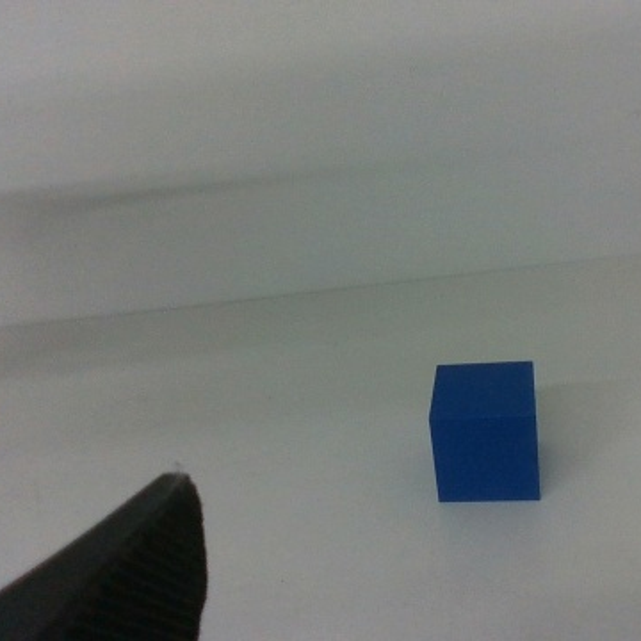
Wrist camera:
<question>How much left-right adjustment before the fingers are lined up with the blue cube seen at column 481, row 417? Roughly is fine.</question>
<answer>For the blue cube seen at column 481, row 417: 3 centimetres to the right.</answer>
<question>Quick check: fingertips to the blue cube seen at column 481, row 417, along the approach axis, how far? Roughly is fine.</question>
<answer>That'd be 23 centimetres.</answer>
